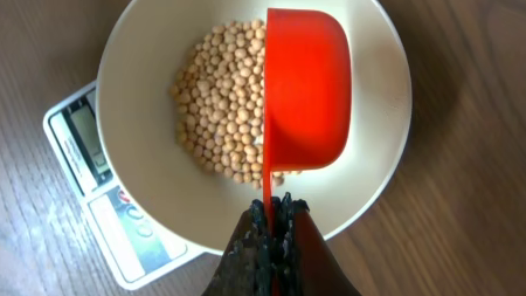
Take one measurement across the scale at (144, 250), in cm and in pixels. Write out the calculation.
Physical size: about 15.1 cm
Edges: (57, 105), (164, 274)
Size in the image = sqrt((164 - 57)^2 + (274 - 105)^2) = 200 px
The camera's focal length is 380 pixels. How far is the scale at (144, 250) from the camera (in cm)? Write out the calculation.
Depth = focal length * physical size / size in the image = 380 * 15.1 / 200 = 28.7 cm
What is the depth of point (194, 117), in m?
0.257
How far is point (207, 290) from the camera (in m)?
0.065
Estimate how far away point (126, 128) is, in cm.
21.9
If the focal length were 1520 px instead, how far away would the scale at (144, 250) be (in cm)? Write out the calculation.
Depth = focal length * physical size / size in the image = 1520 * 15.1 / 200 = 114.8 cm
